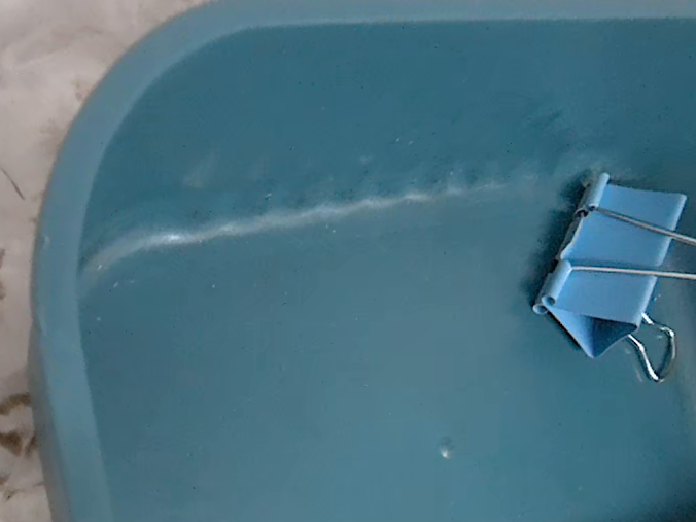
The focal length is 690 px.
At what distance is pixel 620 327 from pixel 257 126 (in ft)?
0.458

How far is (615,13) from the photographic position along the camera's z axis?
0.553 feet

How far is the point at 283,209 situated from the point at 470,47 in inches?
2.17

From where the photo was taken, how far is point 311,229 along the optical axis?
191 millimetres

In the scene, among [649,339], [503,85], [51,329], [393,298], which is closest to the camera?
[51,329]

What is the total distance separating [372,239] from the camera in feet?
0.665

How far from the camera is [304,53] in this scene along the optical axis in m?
0.126

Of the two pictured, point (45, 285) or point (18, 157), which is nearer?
point (45, 285)

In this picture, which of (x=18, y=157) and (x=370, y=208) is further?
(x=370, y=208)

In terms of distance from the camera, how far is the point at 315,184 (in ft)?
0.597

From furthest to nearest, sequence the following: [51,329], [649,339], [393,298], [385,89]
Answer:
[649,339] > [393,298] > [385,89] > [51,329]

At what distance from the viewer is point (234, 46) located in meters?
0.114

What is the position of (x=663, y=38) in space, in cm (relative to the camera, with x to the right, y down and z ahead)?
(6.5, -4.3, 18.7)

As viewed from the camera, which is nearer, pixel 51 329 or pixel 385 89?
pixel 51 329

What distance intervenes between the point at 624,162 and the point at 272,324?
13.3 centimetres

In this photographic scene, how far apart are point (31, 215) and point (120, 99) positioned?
6.5 centimetres

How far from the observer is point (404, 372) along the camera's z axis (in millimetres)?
198

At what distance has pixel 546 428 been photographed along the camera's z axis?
225mm

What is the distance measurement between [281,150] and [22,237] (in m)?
0.060

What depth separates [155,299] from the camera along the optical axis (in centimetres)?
15.8

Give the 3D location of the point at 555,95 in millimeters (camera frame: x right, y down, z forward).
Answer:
(45, -34, 192)

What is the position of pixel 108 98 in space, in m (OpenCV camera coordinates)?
(-0.034, -0.021, 0.097)

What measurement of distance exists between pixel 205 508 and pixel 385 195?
95 millimetres
